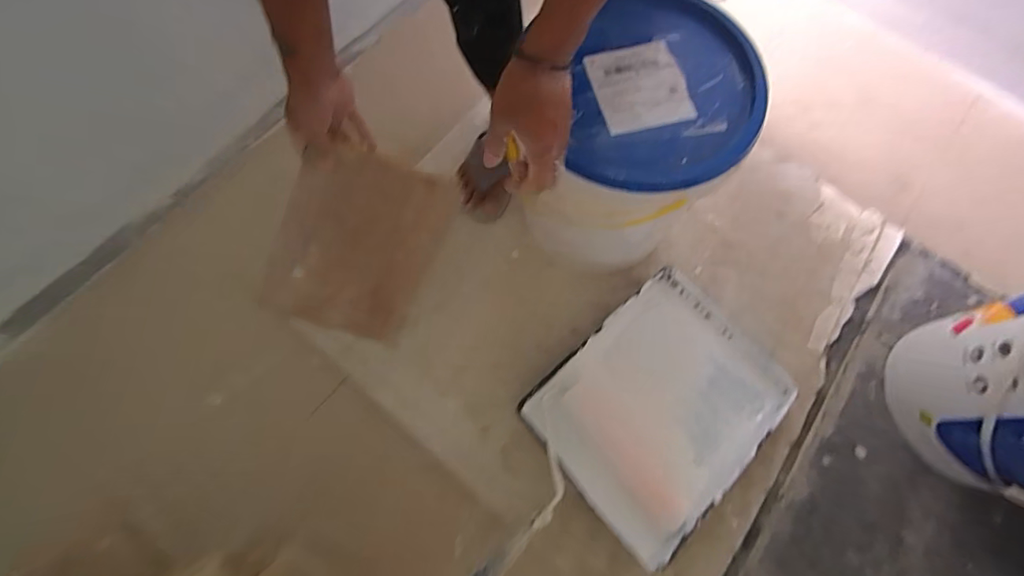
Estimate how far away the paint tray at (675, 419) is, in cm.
75.0
